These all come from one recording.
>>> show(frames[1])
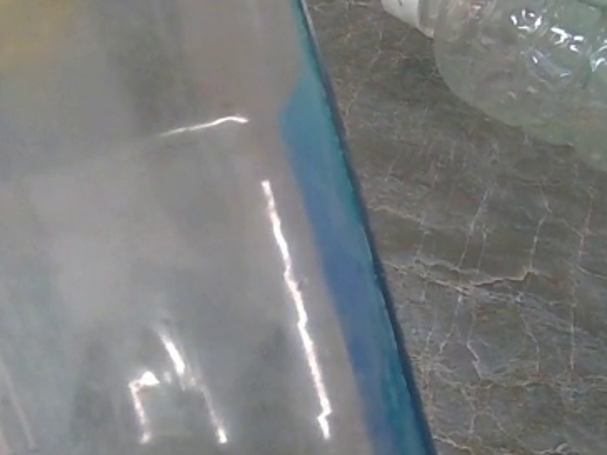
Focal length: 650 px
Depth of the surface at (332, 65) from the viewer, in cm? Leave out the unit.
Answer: 28.9
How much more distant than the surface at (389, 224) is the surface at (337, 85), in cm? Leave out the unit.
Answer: 3.9
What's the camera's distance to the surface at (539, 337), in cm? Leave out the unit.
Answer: 21.2
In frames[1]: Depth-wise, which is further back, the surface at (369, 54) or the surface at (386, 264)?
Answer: surface at (369, 54)
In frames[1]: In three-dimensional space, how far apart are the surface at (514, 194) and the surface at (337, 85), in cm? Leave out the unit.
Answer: 8.9
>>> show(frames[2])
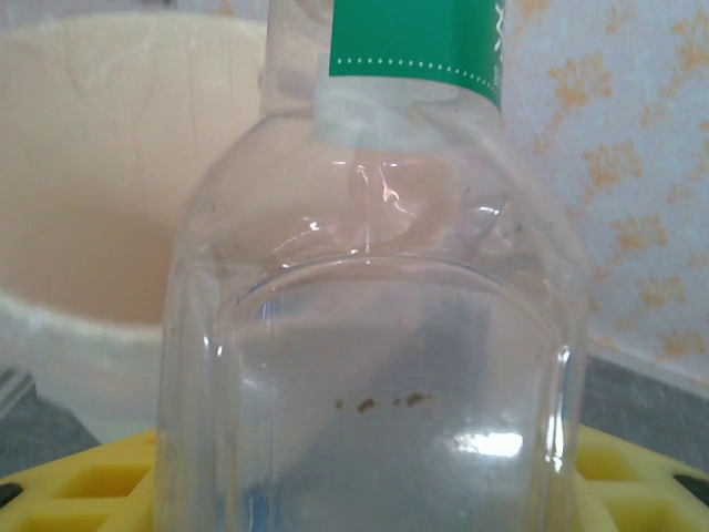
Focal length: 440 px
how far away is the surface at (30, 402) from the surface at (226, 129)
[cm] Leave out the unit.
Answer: 30.5
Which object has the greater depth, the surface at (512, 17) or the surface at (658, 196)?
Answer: surface at (658, 196)
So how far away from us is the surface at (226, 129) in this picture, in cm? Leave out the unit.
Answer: 35.7
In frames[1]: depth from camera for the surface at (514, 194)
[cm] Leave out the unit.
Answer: 24.1
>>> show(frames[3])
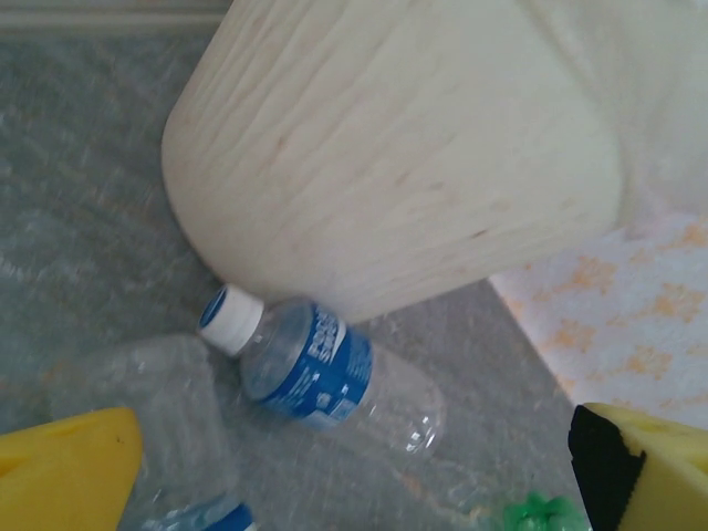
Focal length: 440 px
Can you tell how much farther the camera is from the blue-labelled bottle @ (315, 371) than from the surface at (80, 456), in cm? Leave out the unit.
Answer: 14.2
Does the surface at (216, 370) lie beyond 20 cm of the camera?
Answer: Yes.
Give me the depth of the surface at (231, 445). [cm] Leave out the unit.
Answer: 23.5
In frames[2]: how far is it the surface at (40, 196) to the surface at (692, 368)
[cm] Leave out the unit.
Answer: 74.5
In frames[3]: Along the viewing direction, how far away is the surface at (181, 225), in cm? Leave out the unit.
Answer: 26.3
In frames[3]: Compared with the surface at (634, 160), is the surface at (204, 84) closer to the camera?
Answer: No.
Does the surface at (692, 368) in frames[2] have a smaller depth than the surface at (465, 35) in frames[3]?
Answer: No.
